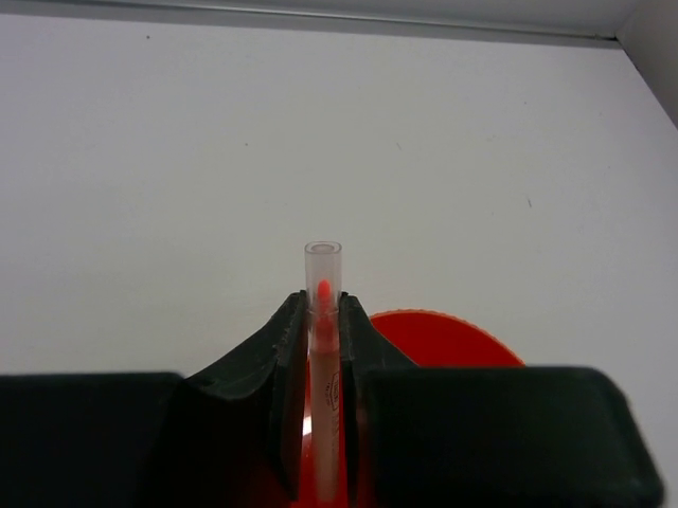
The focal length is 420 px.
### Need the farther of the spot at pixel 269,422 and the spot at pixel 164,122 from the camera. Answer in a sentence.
The spot at pixel 164,122, it's more distant.

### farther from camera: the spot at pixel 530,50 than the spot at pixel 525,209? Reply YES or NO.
YES

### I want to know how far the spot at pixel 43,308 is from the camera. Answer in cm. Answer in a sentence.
I'd estimate 24.5 cm.

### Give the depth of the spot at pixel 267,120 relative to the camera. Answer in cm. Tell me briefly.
Estimated at 35.0 cm.

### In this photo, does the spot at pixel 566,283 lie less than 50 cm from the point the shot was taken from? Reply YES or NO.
YES

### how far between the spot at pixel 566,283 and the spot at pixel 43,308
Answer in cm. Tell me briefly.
Roughly 38.6 cm.

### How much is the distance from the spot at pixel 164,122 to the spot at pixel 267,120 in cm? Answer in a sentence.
I get 8.1 cm.

